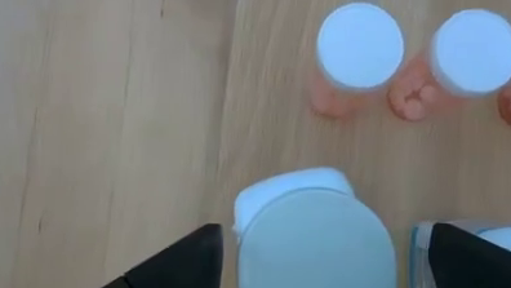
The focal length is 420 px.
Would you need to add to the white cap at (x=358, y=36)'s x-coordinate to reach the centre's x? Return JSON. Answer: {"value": "no"}
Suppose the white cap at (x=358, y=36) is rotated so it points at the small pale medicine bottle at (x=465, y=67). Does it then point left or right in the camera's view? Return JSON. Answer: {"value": "right"}
